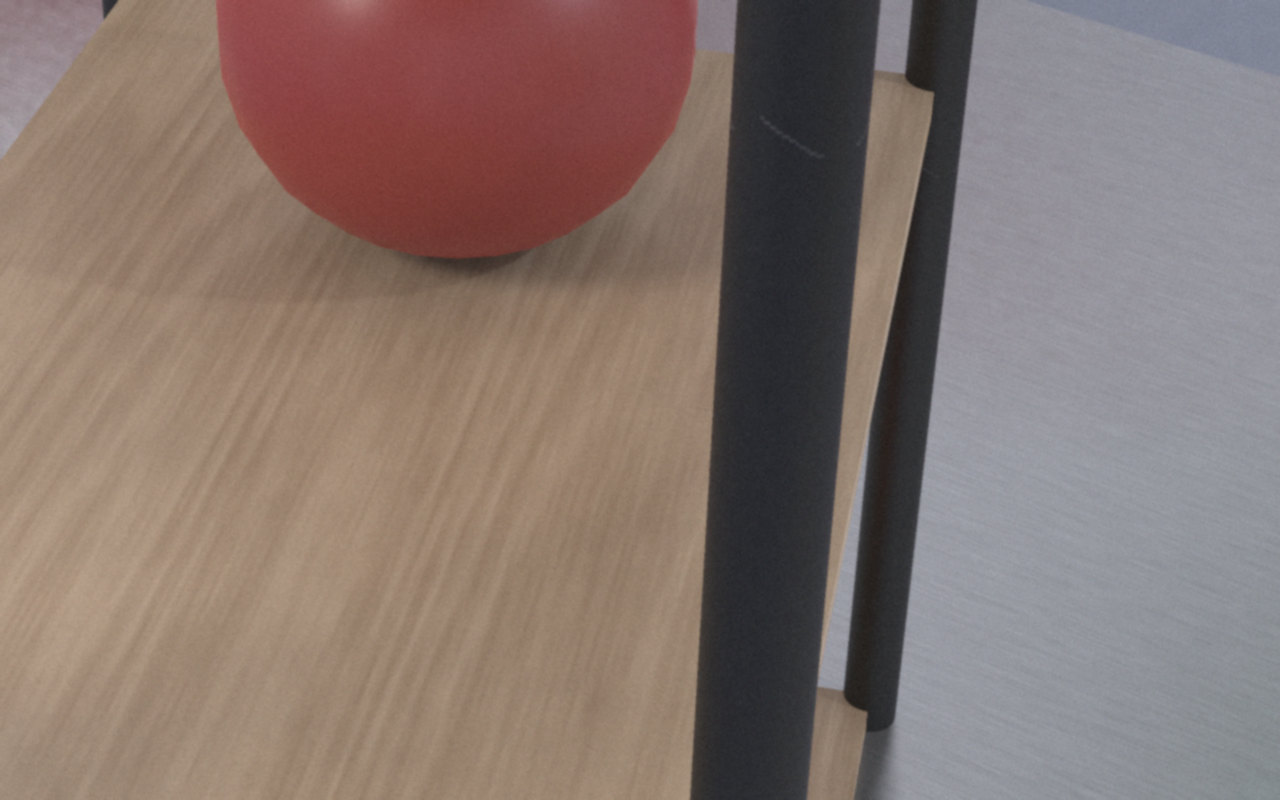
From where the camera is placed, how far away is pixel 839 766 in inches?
24.39

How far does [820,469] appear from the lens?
10.51 inches

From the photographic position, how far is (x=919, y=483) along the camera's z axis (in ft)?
1.969

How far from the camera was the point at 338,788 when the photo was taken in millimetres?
377

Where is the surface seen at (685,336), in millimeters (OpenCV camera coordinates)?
(8, -11, 469)

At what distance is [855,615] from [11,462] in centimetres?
24.2

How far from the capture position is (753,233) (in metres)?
0.251

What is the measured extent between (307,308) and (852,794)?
20.2cm

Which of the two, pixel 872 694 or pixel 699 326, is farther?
pixel 872 694

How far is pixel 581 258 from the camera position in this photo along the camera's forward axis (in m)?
0.488

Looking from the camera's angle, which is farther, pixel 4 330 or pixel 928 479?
pixel 928 479

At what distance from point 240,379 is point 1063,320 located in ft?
1.230

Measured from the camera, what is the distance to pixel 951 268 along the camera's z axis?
801 millimetres

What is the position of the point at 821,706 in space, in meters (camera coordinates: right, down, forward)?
(0.042, 0.070, 0.636)

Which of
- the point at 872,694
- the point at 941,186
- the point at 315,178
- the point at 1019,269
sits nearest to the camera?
the point at 315,178

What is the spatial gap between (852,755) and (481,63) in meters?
0.238

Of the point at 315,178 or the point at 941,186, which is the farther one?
the point at 941,186

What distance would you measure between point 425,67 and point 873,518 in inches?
7.95

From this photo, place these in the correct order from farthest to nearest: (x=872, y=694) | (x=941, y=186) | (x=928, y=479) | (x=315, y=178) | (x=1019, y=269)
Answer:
1. (x=1019, y=269)
2. (x=928, y=479)
3. (x=872, y=694)
4. (x=941, y=186)
5. (x=315, y=178)

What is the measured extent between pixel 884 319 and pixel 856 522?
23.1cm

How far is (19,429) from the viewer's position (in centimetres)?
44.2

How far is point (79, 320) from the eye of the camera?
0.467m

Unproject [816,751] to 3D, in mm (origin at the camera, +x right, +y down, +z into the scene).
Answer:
(40, 79, 623)
